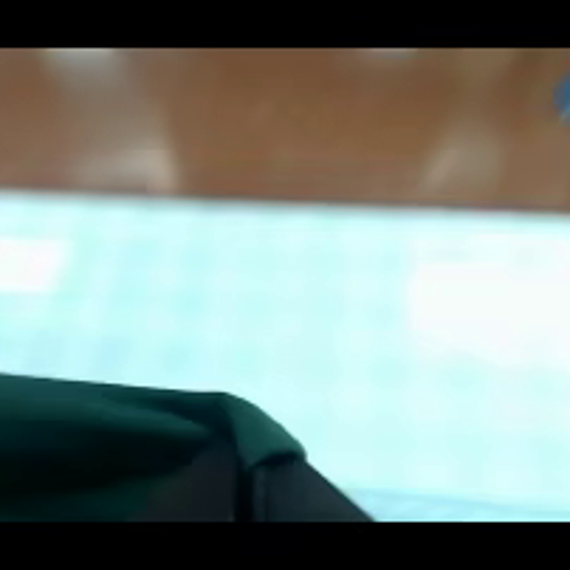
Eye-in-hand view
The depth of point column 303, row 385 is 68.7cm.
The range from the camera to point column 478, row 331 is 71.7cm.
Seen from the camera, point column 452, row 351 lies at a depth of 70.5cm.
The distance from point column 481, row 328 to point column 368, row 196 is 22.1cm.
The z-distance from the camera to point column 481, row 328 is 72.0cm.
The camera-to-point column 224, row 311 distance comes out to 74.2cm.
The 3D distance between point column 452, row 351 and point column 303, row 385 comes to 16.5cm.
